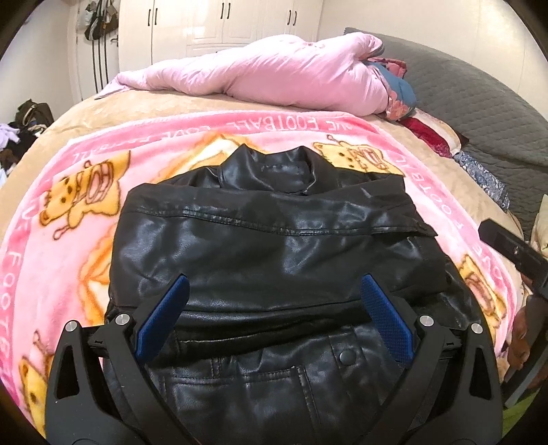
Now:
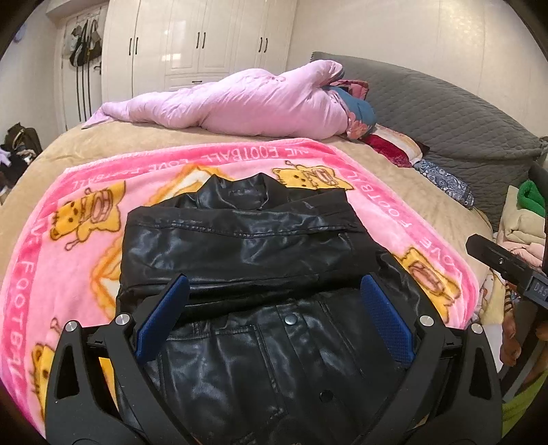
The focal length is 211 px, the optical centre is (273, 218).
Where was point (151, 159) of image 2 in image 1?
[166, 125]
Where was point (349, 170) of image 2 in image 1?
[396, 153]
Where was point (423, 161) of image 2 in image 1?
[462, 153]
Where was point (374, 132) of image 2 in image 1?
[414, 115]
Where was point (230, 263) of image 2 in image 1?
[268, 276]
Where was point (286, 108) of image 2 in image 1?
[325, 77]
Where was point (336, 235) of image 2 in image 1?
[404, 238]
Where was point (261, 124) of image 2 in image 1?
[296, 93]
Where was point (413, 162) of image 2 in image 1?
[453, 152]
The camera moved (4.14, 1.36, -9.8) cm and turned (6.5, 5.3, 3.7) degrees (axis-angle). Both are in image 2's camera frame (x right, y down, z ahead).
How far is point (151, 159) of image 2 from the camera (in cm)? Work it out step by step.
In image 1: (166, 125)
Lens distortion: too large to triangulate
Depth by eye ≈ 54.4 cm
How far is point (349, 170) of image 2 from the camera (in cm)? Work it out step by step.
In image 1: (396, 153)
Lens distortion: too large to triangulate
Depth by eye ≈ 65.8 cm
